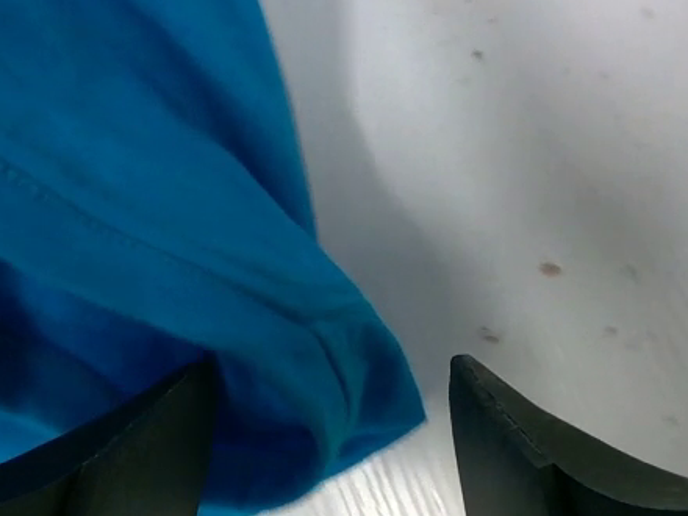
Let me know the depth of pixel <277, 416>.
(1) 0.08 meters
(2) 0.04 meters
(3) 0.29 meters
(4) 0.16 meters
-> (4)
Could you check which is nearer to the camera, pixel <549, 80> or pixel <68, 446>?
(1) pixel <549, 80>
(2) pixel <68, 446>
-> (2)
Which sits in front relative to the camera, pixel <618, 485> or pixel <580, 94>?
(1) pixel <618, 485>
(2) pixel <580, 94>
-> (1)
For pixel <585, 437> and pixel <371, 58>, whose distance to the camera is larger?
(1) pixel <585, 437>
(2) pixel <371, 58>
-> (2)
Distance of pixel <618, 485> relative to pixel <549, 80>?
(1) 0.07 meters
(2) 0.15 meters
(3) 0.03 meters
(4) 0.01 meters
-> (2)
I'd like to know the distance between pixel <580, 94> and pixel <277, 416>.
(1) 0.08 meters
(2) 0.13 meters
(3) 0.03 meters
(4) 0.05 meters
-> (2)
